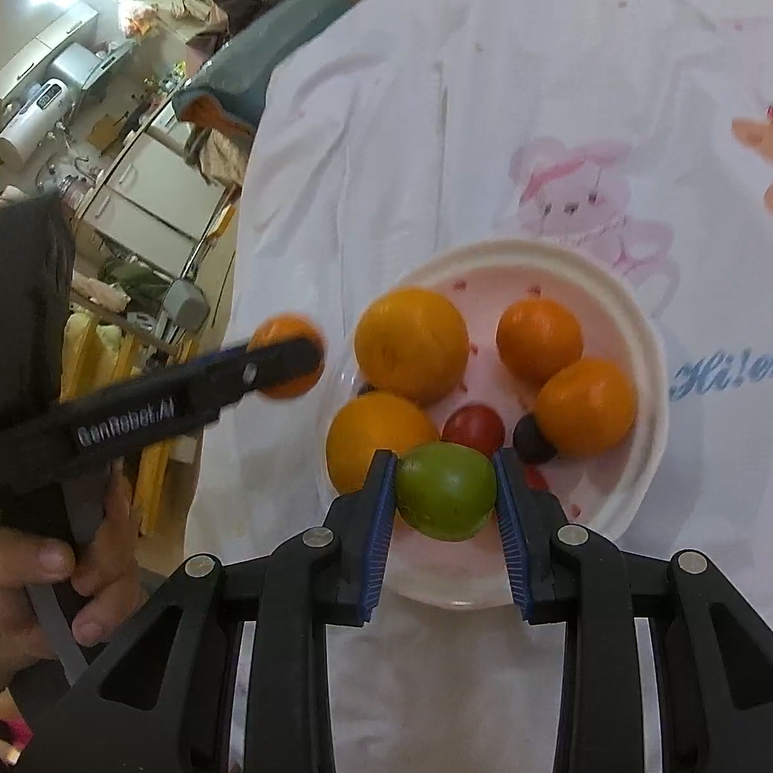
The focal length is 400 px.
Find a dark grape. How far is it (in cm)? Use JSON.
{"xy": [529, 440], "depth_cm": 17.9}
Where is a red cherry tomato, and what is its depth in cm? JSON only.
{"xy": [473, 426], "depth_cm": 19.0}
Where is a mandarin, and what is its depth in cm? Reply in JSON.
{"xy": [281, 327], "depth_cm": 17.1}
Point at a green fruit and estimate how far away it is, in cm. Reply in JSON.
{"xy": [445, 489], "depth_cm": 10.6}
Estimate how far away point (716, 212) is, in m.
0.17
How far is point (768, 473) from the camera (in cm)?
11.6
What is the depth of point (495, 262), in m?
0.23
